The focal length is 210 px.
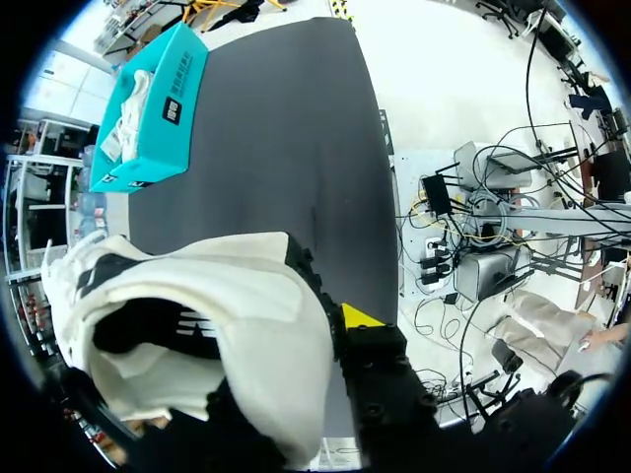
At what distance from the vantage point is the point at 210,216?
38.3 centimetres

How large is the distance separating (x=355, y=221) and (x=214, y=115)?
38.4cm

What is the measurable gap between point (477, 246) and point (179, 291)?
1.149m

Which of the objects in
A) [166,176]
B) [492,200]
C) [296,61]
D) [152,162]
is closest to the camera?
[152,162]

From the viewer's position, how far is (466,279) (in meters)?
0.822

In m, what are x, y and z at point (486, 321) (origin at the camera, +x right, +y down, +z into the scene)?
(1.215, 0.652, 1.042)

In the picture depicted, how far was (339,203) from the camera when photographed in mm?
352

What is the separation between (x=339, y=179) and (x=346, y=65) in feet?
0.859

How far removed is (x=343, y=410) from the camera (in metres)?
0.385

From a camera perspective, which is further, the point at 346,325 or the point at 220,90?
the point at 220,90

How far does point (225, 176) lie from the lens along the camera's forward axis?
37.4 cm

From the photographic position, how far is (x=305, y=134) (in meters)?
0.350

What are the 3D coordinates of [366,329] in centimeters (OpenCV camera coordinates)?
(2.0, 4.3, 8.3)

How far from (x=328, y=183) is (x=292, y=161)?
0.078m

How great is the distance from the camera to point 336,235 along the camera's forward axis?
35.6cm

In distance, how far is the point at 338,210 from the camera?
353 millimetres

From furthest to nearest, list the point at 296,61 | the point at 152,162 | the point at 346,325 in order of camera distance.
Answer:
the point at 296,61 → the point at 152,162 → the point at 346,325

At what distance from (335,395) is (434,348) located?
3.612ft

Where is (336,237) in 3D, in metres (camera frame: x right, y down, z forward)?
(0.029, 0.010, 0.357)

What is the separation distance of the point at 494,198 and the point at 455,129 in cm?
55.1

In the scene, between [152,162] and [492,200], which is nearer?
[152,162]

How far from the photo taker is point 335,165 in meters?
0.348

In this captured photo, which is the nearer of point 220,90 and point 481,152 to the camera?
point 220,90
